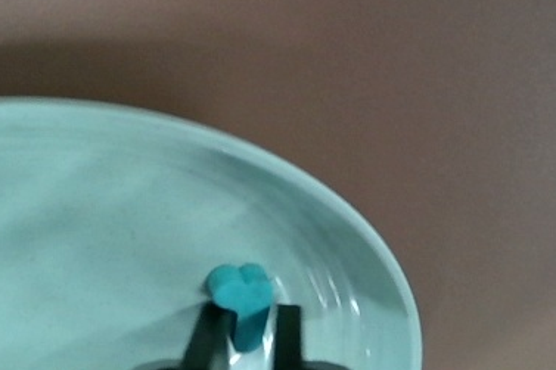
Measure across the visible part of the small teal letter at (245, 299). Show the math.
Physical span ≈ 2.1 cm
Endpoints: (228, 264), (263, 335)
Span in pixels = √((263 - 228)² + (335 - 264)²) = 79 px
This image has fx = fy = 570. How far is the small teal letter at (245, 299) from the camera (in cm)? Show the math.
Distance = focal length × physical span / span in pixels = 570 × 2.1 / 79 = 15.2 cm
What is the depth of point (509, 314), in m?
0.190
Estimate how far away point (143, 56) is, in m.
0.121
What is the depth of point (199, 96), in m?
0.128
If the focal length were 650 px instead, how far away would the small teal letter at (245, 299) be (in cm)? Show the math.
Distance = focal length × physical span / span in pixels = 650 × 2.1 / 79 = 17.3 cm
